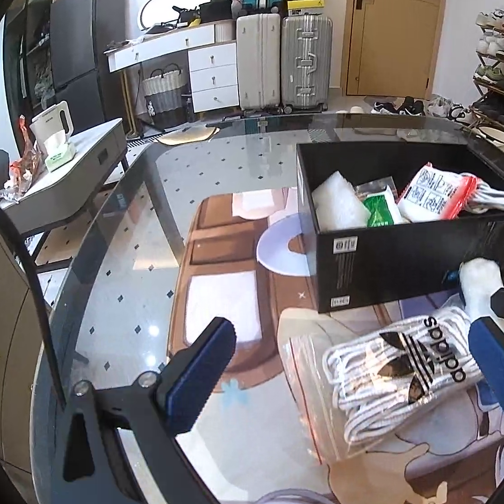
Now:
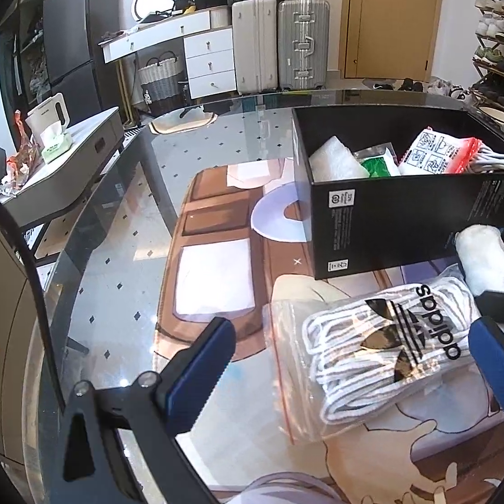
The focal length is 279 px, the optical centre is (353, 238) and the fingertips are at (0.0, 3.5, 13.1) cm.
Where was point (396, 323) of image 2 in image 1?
[408, 353]
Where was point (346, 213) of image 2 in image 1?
[349, 258]
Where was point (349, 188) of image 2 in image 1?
[352, 235]
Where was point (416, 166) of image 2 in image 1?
[415, 203]
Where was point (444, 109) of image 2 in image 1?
[443, 144]
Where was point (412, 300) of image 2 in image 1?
[421, 330]
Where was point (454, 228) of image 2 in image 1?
[451, 265]
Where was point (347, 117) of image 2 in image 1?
[349, 153]
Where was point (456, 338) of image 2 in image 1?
[460, 363]
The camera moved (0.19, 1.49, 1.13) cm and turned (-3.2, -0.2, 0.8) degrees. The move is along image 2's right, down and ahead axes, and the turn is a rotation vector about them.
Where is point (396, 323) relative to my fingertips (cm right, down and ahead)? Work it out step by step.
In image 1: (408, 353)
Lens distortion: too large to triangulate
Estimated depth ≈ 13.3 cm
Right of the camera ≈ 2.1 cm
Down from the camera ≈ 4.2 cm
Offset = (right, down, depth) − fingertips = (2.1, 4.2, 13.3) − (0.0, 3.5, 13.1) = (2.1, 0.7, 0.2) cm
Between the fingers? maybe
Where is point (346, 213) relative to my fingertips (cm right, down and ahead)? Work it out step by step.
In image 1: (349, 258)
Lens distortion: small
With the camera's turn undone = (349, 258) rotated by (3.2, 0.2, -0.8) degrees = (350, 242)
Shift in y = 242 − 213 = 29 px
Pixels from centre = 242 − 238 = 4 px
Depth = (focal length × move down − pixels from centre × move ahead) / shift = (279 × 1.49 − 4 × 1.13) / 29 = (415.71 − 4.52) / 29 = 411.19 / 29 = 14.2 cm
Right of the camera = (x − centre x) × depth / focal length = (346 − 353) × 14.2 / 279 = -0.4 cm
Down from the camera = (y − centre y) × depth / focal length = (213 − 238) × 14.2 / 279 = -1.3 cm
Offset = (right, down, depth) − fingertips = (-0.4, -1.3, 14.2) − (0.0, 3.5, 13.1) = (-0.4, -4.8, 1.1) cm
Between the fingers? no
